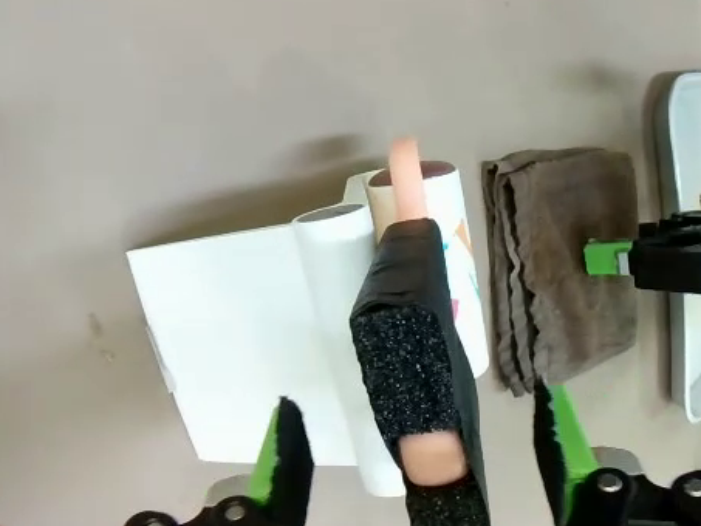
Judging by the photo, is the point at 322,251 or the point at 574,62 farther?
the point at 574,62

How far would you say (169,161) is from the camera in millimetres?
232

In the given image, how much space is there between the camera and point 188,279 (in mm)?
217

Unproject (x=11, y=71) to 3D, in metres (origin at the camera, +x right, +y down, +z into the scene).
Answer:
(-0.139, -0.077, 0.190)

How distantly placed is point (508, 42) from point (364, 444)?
270 millimetres

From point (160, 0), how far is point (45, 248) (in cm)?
11.6

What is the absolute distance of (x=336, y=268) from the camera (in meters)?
0.177

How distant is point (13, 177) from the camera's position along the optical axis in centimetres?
19.6

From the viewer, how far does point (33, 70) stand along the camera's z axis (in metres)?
0.195

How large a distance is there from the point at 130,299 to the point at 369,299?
146 millimetres

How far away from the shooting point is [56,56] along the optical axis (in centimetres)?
19.9

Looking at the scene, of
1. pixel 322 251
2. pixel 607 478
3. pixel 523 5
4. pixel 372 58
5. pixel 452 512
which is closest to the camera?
pixel 607 478

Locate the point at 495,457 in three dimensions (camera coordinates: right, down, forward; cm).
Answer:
(9.9, 13.5, 36.2)

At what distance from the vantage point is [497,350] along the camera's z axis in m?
0.352

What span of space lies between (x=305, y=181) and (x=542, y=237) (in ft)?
0.550

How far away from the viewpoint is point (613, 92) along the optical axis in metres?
0.403

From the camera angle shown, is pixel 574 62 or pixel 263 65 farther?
pixel 574 62

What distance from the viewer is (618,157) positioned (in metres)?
0.388

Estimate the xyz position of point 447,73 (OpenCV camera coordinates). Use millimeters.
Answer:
(55, -111, 309)

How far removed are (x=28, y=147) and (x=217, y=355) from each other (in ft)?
0.380

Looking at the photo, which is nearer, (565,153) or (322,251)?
(322,251)

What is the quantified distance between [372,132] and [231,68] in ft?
0.269

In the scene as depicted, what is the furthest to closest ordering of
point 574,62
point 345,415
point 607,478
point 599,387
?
point 599,387
point 574,62
point 345,415
point 607,478
